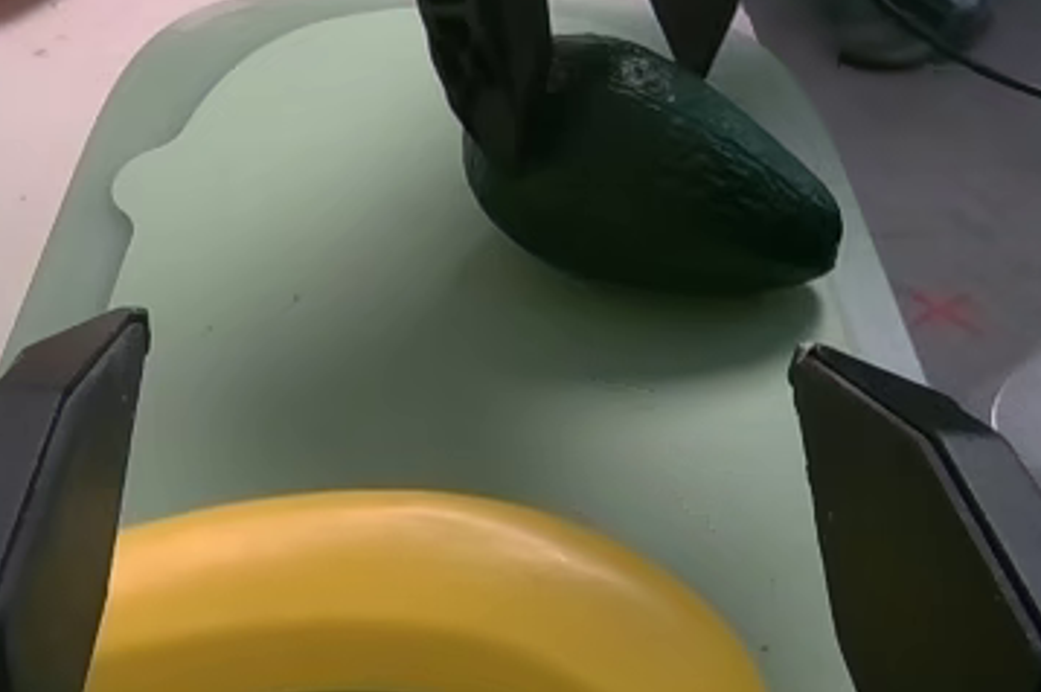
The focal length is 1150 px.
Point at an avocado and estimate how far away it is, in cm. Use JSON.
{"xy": [655, 184], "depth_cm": 26.6}
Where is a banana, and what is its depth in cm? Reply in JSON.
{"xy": [428, 594], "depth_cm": 20.3}
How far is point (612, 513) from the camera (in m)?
0.25
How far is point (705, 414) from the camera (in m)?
0.27
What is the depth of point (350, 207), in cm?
32.8
